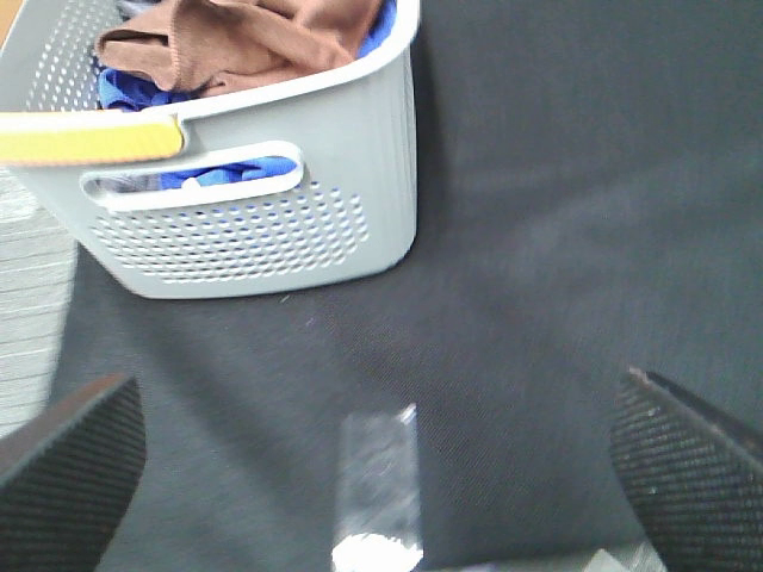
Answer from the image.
Projected onto the approach axis, the distance from the fingertips to the blue cloth at (228, 173) comes to 30.7 cm.
Projected onto the approach axis, the distance from the fingertips to the towel at (240, 36) comes to 36.5 cm.
The side offset from the fingertips to the blue cloth at (228, 173) works out to 10.1 cm left.
The horizontal offset in the image from the tool tip to the towel at (240, 36) is 9.7 cm left.
